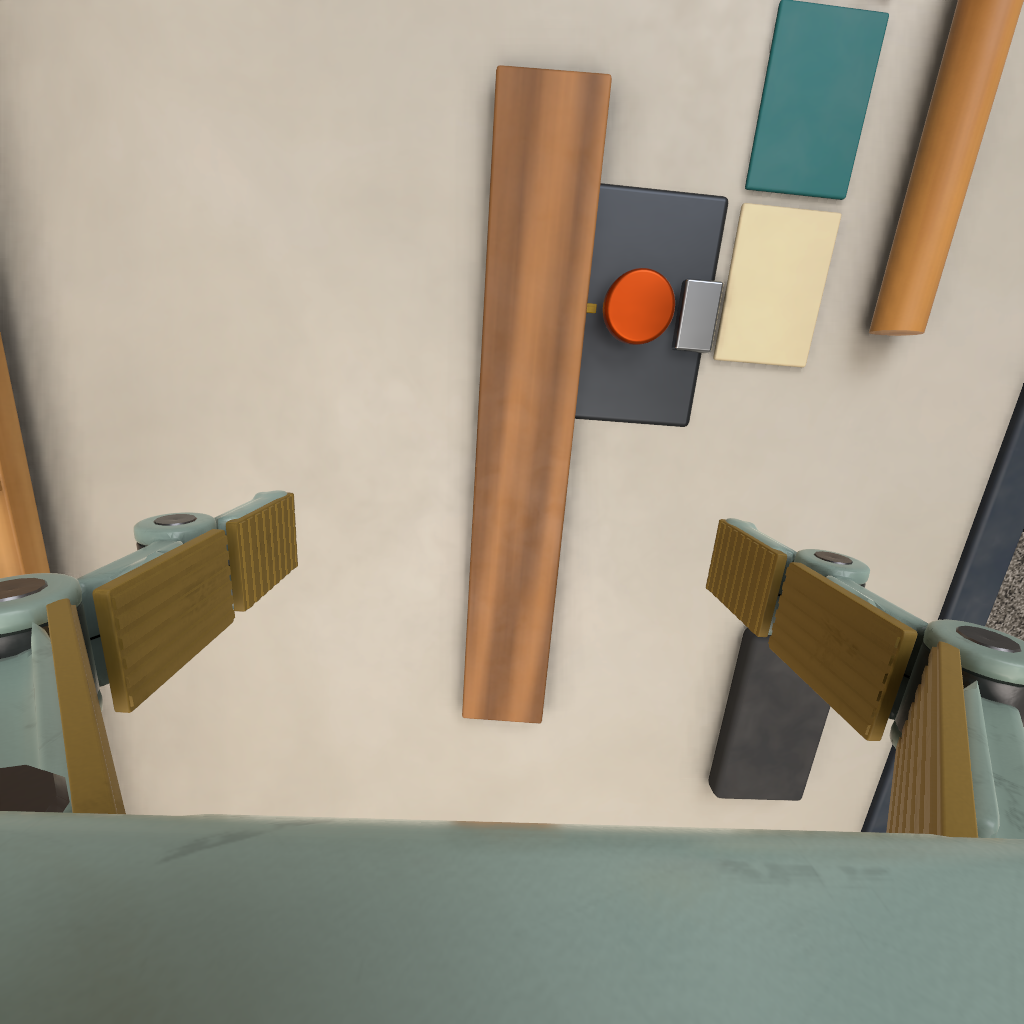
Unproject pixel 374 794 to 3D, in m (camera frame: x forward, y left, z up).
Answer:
(0.569, 0.167, -0.343)

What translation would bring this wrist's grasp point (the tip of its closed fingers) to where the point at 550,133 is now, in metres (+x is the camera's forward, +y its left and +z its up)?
(0.171, -0.032, 0.312)

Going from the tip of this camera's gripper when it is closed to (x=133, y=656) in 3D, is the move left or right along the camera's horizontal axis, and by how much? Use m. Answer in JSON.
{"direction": "left", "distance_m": 0.087}

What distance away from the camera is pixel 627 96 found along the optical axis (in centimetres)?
38.3

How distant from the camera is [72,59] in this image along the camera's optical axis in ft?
1.190

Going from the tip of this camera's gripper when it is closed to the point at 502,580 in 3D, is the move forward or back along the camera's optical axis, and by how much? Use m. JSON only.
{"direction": "forward", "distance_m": 0.276}

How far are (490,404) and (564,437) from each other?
0.075 meters

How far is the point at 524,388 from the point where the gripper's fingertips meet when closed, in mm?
257

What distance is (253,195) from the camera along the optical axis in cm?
39.2

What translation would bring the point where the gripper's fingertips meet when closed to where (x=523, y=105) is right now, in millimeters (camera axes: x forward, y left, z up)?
(166, -10, 330)

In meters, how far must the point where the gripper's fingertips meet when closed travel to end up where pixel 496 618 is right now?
0.305

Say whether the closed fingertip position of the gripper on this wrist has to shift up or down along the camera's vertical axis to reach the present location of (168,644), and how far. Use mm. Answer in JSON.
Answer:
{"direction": "down", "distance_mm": 22}

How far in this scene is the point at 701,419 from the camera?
45.8cm

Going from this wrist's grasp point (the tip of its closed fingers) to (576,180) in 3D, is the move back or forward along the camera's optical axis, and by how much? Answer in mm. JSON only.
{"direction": "forward", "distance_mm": 180}

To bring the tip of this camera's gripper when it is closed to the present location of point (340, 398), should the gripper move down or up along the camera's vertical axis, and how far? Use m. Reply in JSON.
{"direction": "up", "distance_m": 0.119}

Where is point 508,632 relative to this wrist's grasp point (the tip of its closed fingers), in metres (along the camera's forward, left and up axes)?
(0.292, 0.002, -0.114)

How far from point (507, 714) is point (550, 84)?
579mm

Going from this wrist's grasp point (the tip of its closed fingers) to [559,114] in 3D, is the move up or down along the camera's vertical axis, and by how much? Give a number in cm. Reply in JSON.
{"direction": "up", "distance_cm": 32.4}

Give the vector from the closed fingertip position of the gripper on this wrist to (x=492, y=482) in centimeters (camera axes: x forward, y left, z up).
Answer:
(24.9, 1.7, 4.1)

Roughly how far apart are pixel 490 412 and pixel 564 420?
6.9 centimetres
